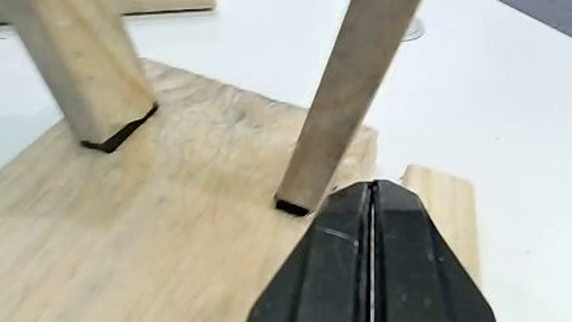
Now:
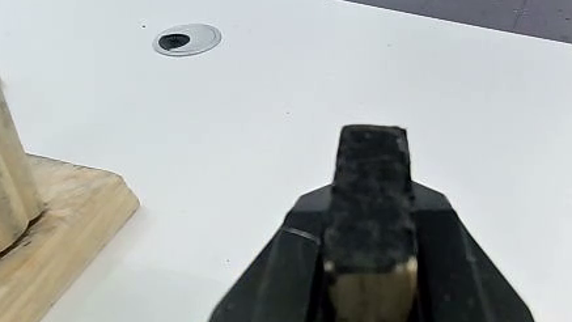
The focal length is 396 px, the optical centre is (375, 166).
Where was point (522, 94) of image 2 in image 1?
out of view
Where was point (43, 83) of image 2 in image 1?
[256, 23]
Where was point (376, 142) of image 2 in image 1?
on the gripper
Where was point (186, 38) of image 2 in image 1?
hidden
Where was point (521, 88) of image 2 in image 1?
out of view
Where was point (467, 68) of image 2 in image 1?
out of view
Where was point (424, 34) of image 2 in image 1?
out of view
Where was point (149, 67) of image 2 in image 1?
hidden
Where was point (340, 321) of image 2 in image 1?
on the gripper
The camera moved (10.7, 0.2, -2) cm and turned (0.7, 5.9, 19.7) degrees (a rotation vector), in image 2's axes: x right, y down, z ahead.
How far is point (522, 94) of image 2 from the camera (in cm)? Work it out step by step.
In image 1: out of view, so can't triangulate
Depth by eye ≈ 30.2 cm
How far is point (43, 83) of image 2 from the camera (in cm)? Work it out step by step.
In image 1: (256, 23)
Lens distortion: small
Corrected for the turn = (256, 23) rotated by (-0.7, -5.9, -19.7) degrees = (168, 80)
Parallax in x = 168 − 43 = 125 px
Pixels from centre = 168 − 375 = -207 px
Depth = (focal length × move right − pixels from centre × move ahead) ÷ parallax = (396 × 10.7 − (-207) × (-2)) ÷ 125 = (4237.2 − 414) ÷ 125 = 3823.2 ÷ 125 = 30.6 cm
